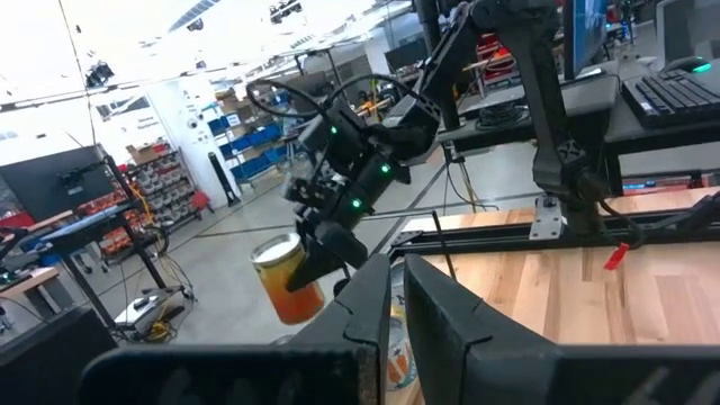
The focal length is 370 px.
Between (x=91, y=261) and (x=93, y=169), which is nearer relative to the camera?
(x=93, y=169)

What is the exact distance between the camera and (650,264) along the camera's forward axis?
20.80 inches

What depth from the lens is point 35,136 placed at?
159.23 inches

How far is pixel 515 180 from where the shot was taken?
3.123 metres

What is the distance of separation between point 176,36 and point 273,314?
4506 millimetres

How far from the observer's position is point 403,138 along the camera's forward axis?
17.94 inches

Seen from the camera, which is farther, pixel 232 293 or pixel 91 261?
pixel 91 261

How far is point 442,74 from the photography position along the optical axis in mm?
479

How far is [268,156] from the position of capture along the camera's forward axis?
19.540 ft

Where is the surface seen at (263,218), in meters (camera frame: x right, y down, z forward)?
(-1.369, 0.176, 5.022)

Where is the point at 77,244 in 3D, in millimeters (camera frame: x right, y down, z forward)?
(-2193, 296, 2762)

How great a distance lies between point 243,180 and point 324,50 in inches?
95.21

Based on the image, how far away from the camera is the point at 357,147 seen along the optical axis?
452mm

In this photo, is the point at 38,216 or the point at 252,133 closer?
the point at 38,216

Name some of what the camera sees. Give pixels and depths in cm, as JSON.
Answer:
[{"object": "keyboard", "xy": [675, 96], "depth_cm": 85.9}]

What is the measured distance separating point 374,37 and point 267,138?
2.278 m

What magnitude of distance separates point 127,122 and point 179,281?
112.66 inches

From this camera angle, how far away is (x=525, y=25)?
0.480 m
